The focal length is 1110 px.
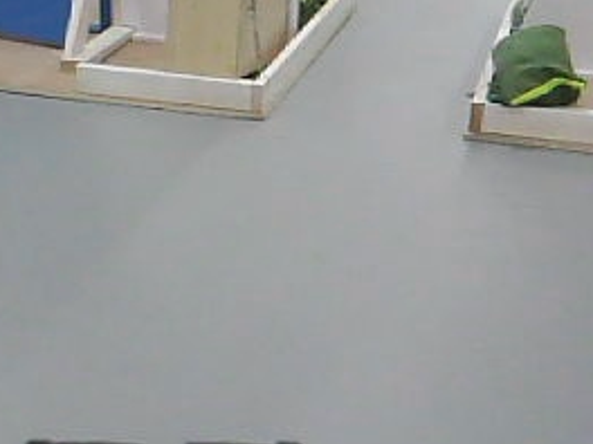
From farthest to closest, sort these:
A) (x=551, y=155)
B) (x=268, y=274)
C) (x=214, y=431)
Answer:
(x=551, y=155) > (x=268, y=274) > (x=214, y=431)

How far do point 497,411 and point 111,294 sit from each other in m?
0.702

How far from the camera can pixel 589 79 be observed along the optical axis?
3162mm

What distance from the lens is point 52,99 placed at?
2.931 metres

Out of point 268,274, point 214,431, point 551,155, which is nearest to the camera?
point 214,431

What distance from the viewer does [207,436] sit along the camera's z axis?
165.8 centimetres

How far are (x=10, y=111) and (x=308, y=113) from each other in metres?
0.779

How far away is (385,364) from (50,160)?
1.082m

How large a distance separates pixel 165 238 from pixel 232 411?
1.969 ft

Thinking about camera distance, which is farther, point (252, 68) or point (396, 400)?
point (252, 68)

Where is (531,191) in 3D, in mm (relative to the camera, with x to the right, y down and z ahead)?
(497, -66, 2479)

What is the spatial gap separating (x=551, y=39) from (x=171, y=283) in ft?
4.460

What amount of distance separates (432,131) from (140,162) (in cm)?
73.7

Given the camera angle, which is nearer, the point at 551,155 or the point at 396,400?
the point at 396,400

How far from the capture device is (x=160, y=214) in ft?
7.568

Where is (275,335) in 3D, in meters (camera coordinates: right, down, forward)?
(-0.038, 0.192, 1.888)

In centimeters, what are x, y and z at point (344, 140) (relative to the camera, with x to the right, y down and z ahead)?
(11.3, -19.9, 272.0)

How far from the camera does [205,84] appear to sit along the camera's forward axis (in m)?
2.860

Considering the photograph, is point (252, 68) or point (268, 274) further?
point (252, 68)

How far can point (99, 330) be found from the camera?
6.148 ft

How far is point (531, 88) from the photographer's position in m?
2.707

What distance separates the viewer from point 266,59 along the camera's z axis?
3063mm

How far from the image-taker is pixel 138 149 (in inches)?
103.79
